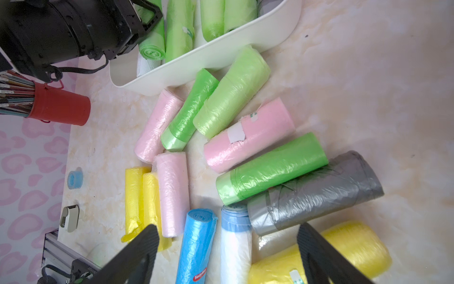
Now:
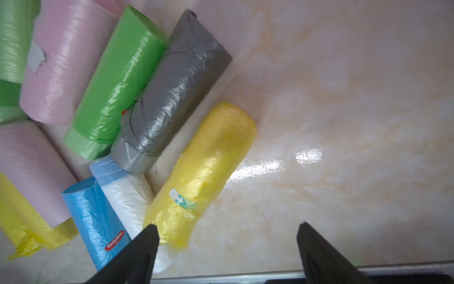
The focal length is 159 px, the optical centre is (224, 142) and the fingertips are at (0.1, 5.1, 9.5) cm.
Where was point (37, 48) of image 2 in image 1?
[241, 133]
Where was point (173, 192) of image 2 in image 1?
[295, 273]
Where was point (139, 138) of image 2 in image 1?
[280, 213]
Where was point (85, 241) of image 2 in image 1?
[180, 261]
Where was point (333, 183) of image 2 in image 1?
out of view
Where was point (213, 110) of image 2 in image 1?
[354, 227]
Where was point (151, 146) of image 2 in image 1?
[283, 223]
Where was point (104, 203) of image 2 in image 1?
[210, 240]
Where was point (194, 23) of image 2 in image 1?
[364, 166]
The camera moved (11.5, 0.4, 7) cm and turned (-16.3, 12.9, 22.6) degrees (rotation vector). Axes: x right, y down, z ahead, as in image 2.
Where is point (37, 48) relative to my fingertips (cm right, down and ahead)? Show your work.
Same point in image 1: (241, 133)
Lens distortion: small
Without the rotation = (241, 133) rotated by (16.3, -12.9, -22.6) degrees = (191, 87)
Parallax in x = 191 - 37 = 154 px
Pixels from centre = 191 - 224 = -33 px
Depth = (focal length * move right - pixels from centre * move ahead) / parallax = (159 * 11.5 - (-33) * 7) / 154 = (1828.5 - (-231)) / 154 = 2059.5 / 154 = 13.4 cm
Right of the camera ≈ -15.8 cm
Down from the camera ≈ -7.4 cm
From the fingertips = (right, down, depth) - fingertips = (-15.8, -7.4, 13.4) - (0.1, 5.1, 9.5) = (-15.9, -12.5, 3.9) cm
Would the fingertips close on that exact spot? no
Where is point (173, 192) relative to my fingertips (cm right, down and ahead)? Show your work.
Same point in image 1: (295, 273)
Lens distortion: small
Without the rotation = (295, 273) rotated by (16.3, -12.9, -22.6) degrees = (276, 182)
Parallax in x = 276 - 173 = 103 px
Pixels from centre = 276 - 224 = 52 px
Depth = (focal length * move right - pixels from centre * move ahead) / parallax = (159 * 11.5 - 52 * 7) / 103 = (1828.5 - 364) / 103 = 1464.5 / 103 = 14.2 cm
Right of the camera ≈ -4.6 cm
Down from the camera ≈ 4.2 cm
From the fingertips = (right, down, depth) - fingertips = (-4.6, 4.2, 14.2) - (0.1, 5.1, 9.5) = (-4.7, -0.9, 4.7) cm
Would the fingertips close on that exact spot? no
